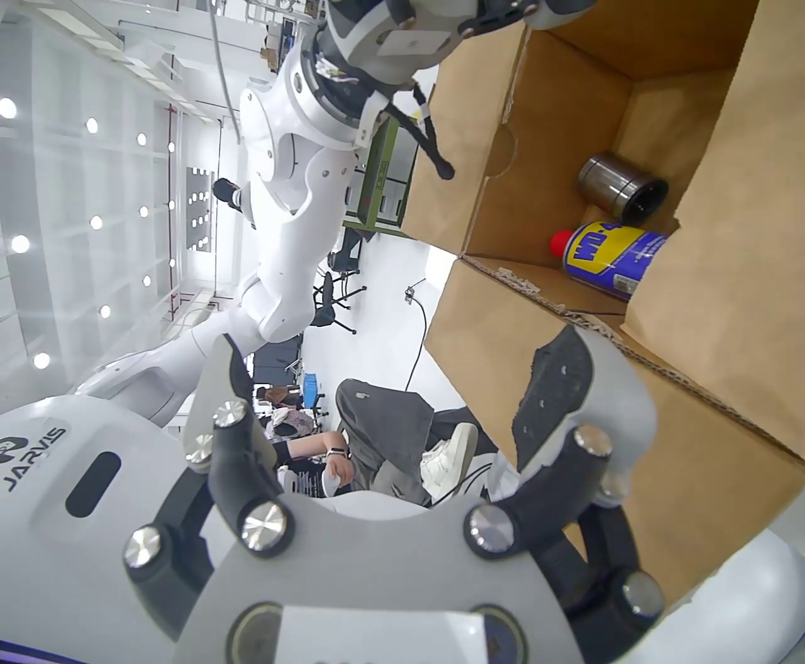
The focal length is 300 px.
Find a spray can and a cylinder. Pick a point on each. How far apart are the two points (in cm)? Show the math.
Spray can: at (610, 256), depth ≈ 26.7 cm
Cylinder: at (616, 185), depth ≈ 27.6 cm
Gap across the image ≈ 7.4 cm
Depth gap = 27.6 − 26.7 = 0.9 cm
Total distance = √(gap across the image² + depth gap²) = √(7.4² + 0.9²) = 7.5 cm
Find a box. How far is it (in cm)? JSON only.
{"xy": [641, 79], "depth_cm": 28.9}
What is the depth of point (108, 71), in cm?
430.4
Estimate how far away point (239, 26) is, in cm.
467.0
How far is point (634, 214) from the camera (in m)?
0.295
